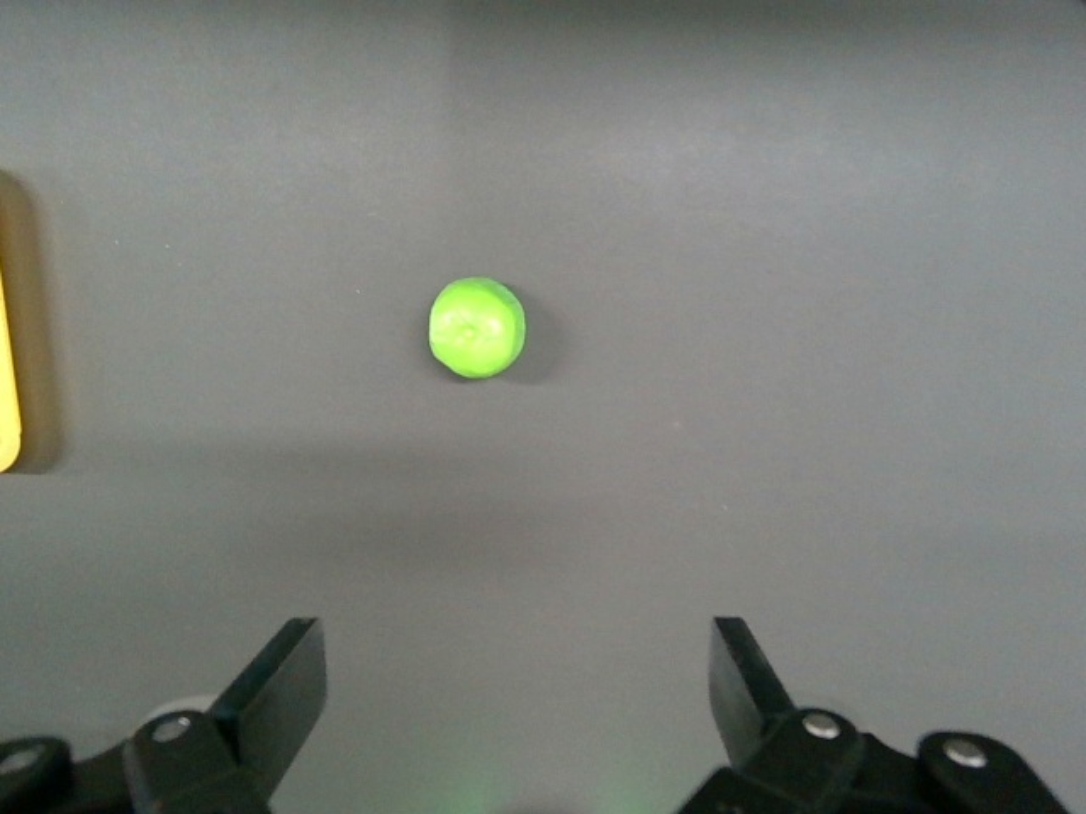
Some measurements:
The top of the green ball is 72 millimeters above the table.
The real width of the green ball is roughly 71 millimeters.
